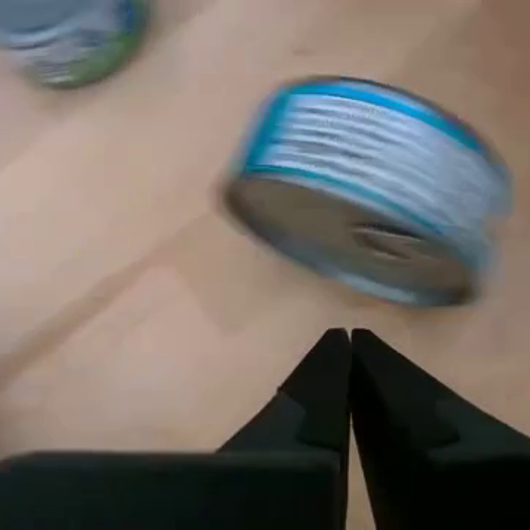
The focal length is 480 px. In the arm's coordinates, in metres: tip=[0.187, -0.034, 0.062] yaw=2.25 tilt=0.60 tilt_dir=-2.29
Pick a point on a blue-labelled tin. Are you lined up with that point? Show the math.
Blue-labelled tin: pixel (370, 189)
Going straight down, the gripper lands at: (347, 368)
Offset right in the picture ≈ 0.007 m
Offset up in the picture ≈ 0.039 m
Picture right, in the arm's axes = (cos(yaw), sin(yaw)) = (cos(2.25), sin(2.25)) = (-0.628, 0.778)
Picture up, in the arm's axes = (-sin(yaw), cos(yaw)) = (-0.778, -0.628)
Move = offset right × picture right + offset up × picture up = 0.007 × (-0.628, 0.778) + 0.039 × (-0.778, -0.628) = (-0.035, -0.019) m
Target = tip + move = (0.187, -0.034) + (-0.035, -0.019) = (0.152, -0.053) m
Distance to move = √((-0.035)² + (-0.019)²) = 0.040 m
Lined up (within 0.02 m)? 0.040 ≥ 0.02, so no
